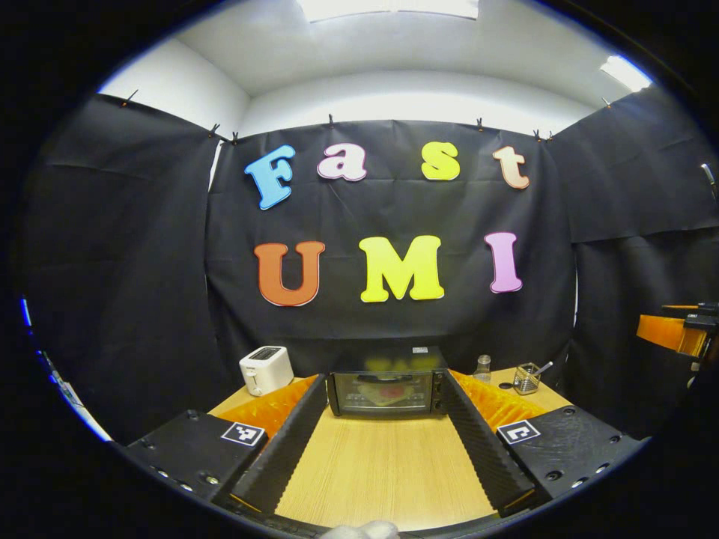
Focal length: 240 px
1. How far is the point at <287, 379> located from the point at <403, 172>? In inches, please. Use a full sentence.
The 3D distance between the point at <287, 379> and the point at <403, 172> comes to 42.6 in.
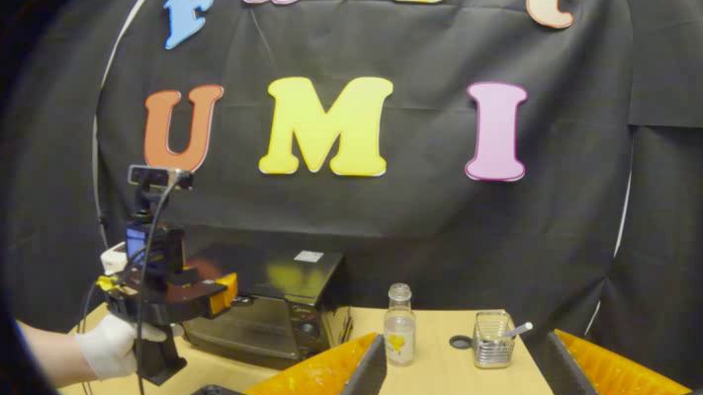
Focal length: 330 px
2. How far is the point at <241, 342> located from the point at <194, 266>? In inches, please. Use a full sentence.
The 3D distance between the point at <241, 342> and the point at <194, 266> comes to 7.9 in.
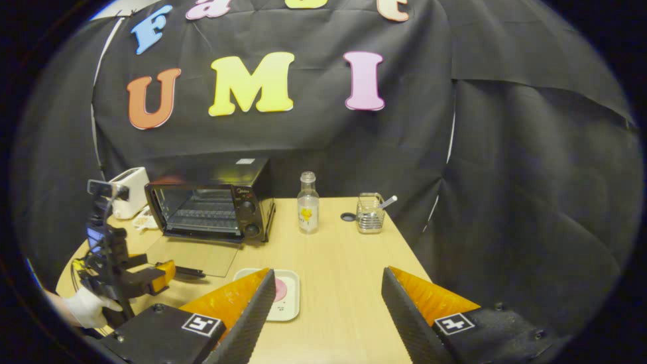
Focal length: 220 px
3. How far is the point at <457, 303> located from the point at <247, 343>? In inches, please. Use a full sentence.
The 3D distance between the point at <457, 303> and the point at <247, 343> comes to 4.3 in.
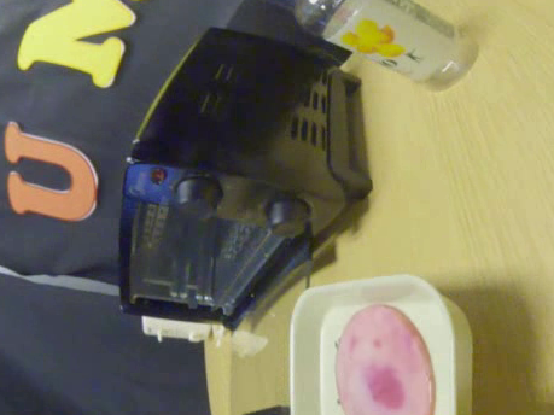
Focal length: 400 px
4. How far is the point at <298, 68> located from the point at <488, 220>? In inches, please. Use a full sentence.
The 3D distance between the point at <298, 68> and the point at <488, 220> comes to 11.5 in.
